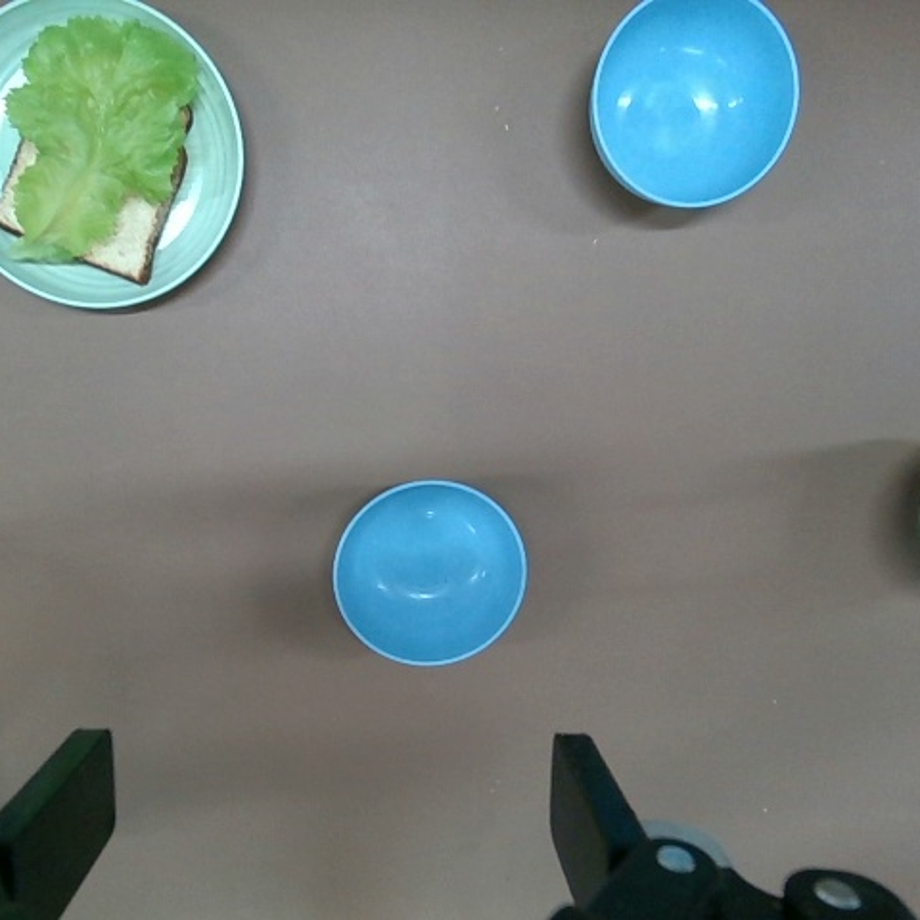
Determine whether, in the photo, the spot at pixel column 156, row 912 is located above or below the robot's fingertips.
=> Below
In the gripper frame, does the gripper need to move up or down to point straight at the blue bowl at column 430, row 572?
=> Down
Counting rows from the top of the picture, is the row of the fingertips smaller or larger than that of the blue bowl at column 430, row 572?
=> Larger
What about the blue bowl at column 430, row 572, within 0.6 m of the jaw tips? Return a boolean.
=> True
